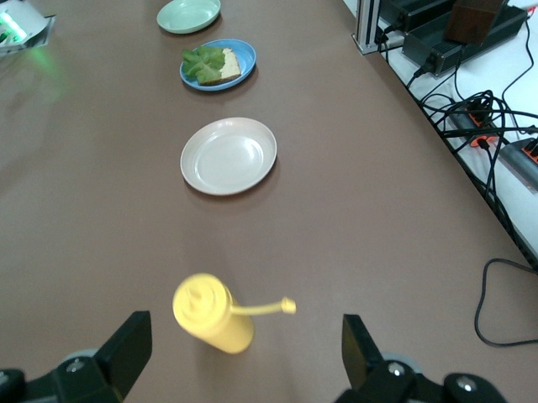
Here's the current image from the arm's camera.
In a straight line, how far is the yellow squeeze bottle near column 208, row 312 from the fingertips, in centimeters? 19.2 centimeters
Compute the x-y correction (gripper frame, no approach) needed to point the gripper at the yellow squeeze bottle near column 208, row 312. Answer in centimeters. 5.3 centimeters left; 7.5 centimeters down
